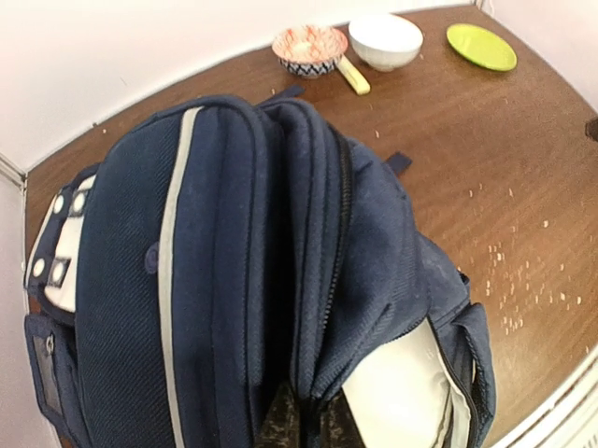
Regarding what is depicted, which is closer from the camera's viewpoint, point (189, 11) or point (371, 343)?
point (371, 343)

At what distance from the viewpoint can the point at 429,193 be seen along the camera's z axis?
37.7 cm

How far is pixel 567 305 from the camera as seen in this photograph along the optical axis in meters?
0.305

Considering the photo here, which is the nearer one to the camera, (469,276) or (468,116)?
(469,276)

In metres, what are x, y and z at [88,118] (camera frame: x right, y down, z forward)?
(-0.422, -0.223, 0.478)

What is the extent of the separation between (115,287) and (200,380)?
49 mm

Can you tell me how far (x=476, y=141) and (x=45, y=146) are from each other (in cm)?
77.8

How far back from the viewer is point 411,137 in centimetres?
41.3

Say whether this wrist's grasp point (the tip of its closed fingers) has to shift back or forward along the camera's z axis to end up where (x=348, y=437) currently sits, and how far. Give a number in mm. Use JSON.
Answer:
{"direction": "back", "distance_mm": 30}

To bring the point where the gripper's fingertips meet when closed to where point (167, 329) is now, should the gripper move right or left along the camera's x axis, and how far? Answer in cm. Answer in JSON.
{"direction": "left", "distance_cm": 4.7}

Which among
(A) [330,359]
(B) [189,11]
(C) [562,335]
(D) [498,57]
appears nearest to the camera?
(A) [330,359]

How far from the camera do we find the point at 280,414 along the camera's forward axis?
72 mm

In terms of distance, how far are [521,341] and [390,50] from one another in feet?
1.413

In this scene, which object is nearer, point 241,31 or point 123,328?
point 123,328

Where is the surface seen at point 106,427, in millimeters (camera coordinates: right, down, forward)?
(-82, 79, 93)

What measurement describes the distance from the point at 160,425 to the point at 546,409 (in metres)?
0.405

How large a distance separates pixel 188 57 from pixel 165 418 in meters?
0.587

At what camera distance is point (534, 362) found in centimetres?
28.5

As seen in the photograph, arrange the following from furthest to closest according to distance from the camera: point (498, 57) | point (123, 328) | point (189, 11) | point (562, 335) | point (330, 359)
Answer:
1. point (498, 57)
2. point (189, 11)
3. point (562, 335)
4. point (123, 328)
5. point (330, 359)

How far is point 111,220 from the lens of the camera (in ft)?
0.362

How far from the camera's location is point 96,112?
0.480 meters

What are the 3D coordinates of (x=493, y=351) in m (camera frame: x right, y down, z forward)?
(0.213, 0.134, 0.297)

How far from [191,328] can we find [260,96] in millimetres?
443

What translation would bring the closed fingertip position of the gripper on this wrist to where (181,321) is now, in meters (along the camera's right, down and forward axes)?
(-0.042, -0.024, 0.001)

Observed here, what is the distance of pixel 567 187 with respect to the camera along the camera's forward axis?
371 millimetres

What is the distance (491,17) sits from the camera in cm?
56.5

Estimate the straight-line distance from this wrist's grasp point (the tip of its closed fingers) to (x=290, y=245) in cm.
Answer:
5.0
